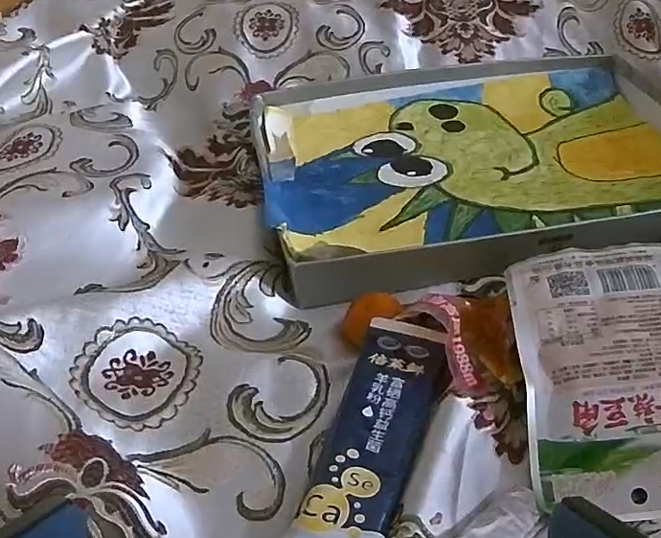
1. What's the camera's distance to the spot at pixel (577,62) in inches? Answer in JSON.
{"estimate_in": 25.4}
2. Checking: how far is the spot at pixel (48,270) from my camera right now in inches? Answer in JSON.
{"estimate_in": 16.1}
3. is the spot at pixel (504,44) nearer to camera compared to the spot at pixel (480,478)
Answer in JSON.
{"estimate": false}
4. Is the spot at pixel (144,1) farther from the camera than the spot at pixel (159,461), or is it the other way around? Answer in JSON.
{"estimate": "spot at pixel (144,1)"}
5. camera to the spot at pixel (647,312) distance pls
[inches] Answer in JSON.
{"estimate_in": 13.2}
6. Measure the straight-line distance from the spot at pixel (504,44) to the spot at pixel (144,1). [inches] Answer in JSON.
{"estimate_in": 16.0}
